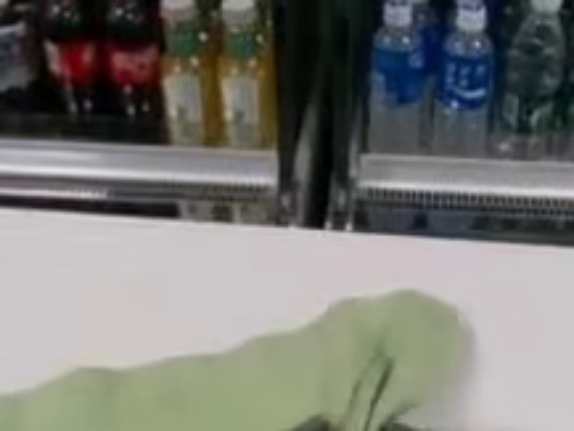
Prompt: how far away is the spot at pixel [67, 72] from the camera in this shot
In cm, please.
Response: 107.5 centimeters.

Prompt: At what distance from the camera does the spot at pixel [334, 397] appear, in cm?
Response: Looks like 25.8 centimeters.

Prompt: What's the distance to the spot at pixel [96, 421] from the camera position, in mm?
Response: Depth: 258 millimeters.

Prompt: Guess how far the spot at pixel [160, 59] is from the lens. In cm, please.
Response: Roughly 106.3 centimeters.

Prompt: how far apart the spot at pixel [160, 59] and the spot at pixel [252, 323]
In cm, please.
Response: About 83.2 centimeters.

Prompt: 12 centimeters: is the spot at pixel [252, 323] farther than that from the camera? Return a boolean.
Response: true

